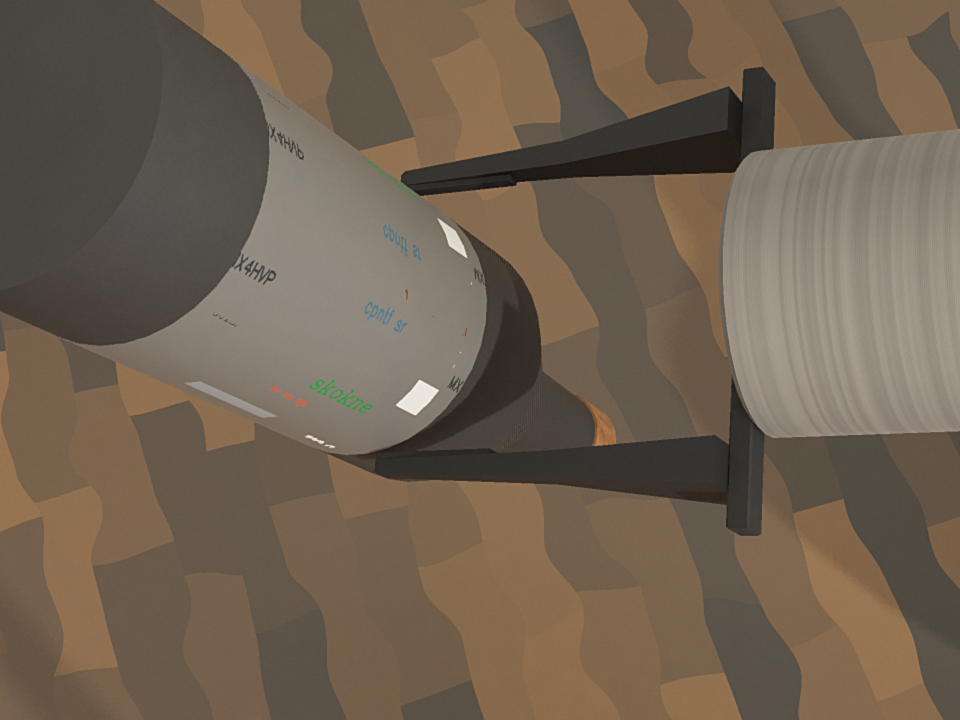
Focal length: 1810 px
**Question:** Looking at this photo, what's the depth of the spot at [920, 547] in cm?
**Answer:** 72.8

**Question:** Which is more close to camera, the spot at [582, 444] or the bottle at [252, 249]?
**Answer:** bottle at [252, 249]

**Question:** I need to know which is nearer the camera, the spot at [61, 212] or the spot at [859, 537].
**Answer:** spot at [61, 212]

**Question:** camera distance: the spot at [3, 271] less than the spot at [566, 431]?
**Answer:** yep

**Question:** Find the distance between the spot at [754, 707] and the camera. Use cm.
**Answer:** 69.4

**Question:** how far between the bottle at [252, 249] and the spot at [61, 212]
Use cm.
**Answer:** 4.7

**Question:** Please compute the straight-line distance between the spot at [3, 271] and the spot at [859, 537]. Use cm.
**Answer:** 44.5

